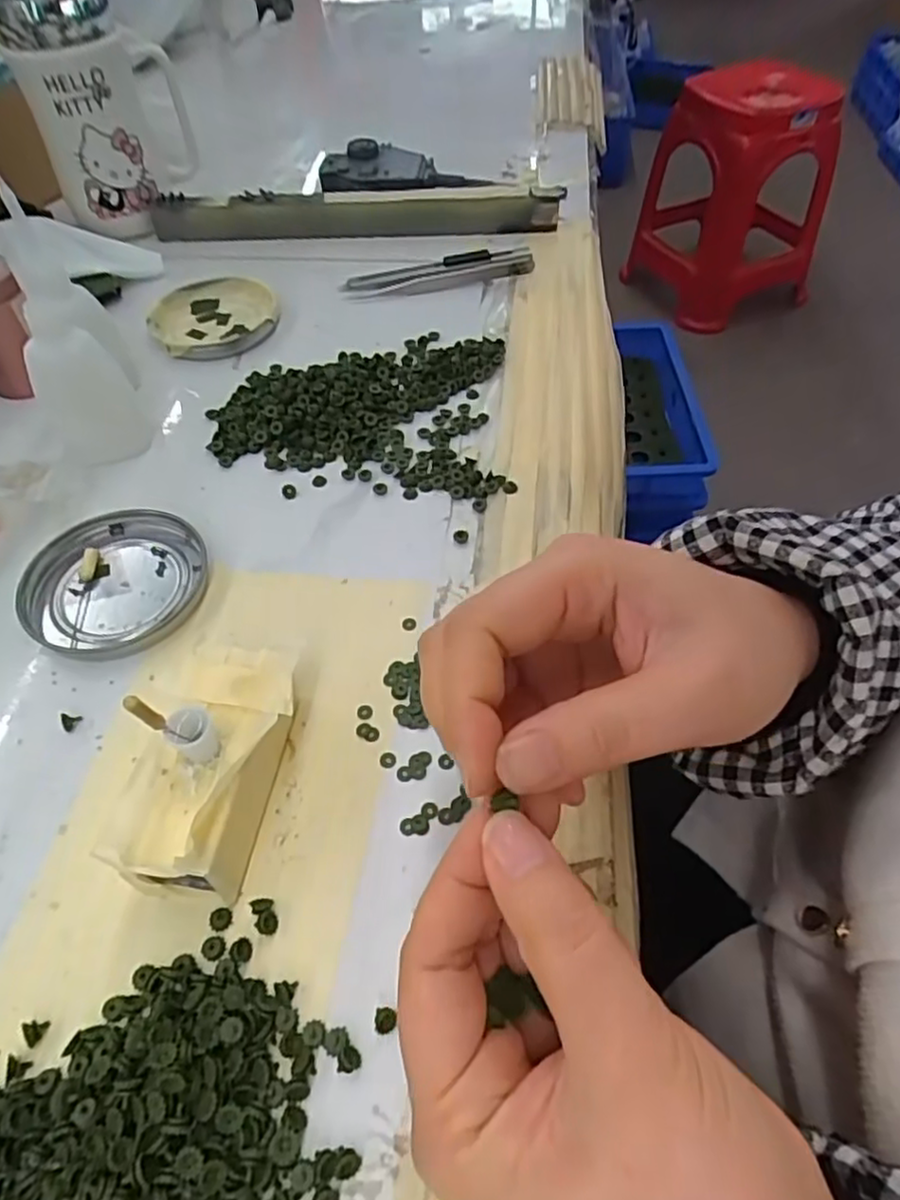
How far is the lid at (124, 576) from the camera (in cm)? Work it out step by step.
Opposite edges: (17, 585), (207, 585)
Actual size across the line of sight ≈ 8.6 cm
Size in pixels = 207 − 17 = 190 px
Focal length ≈ 680 px
Distance = focal length × actual size ÷ size in pixels = 680 × 8.6 ÷ 190 = 30.8 cm
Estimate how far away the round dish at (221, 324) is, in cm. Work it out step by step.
Opposite edges: (150, 334), (278, 304)
Actual size across the line of sight ≈ 8.5 cm
Size in pixels = √((278 − 150)² + (334 − 304)²) = 131 px
Distance = focal length × actual size ÷ size in pixels = 680 × 8.5 ÷ 131 = 44.1 cm
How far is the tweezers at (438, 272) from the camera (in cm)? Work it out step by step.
Opposite edges: (342, 285), (532, 257)
Actual size across the line of sight ≈ 13.0 cm
Size in pixels = √((532 − 342)² + (285 − 257)²) = 192 px
Distance = focal length × actual size ÷ size in pixels = 680 × 13.0 ÷ 192 = 46.0 cm
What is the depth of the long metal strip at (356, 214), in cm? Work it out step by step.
Opposite edges: (151, 219), (559, 214)
Actual size across the line of sight ≈ 29.7 cm
Size in pixels = √((559 − 151)² + (219 − 214)²) = 408 px
Distance = focal length × actual size ÷ size in pixels = 680 × 29.7 ÷ 408 = 49.5 cm
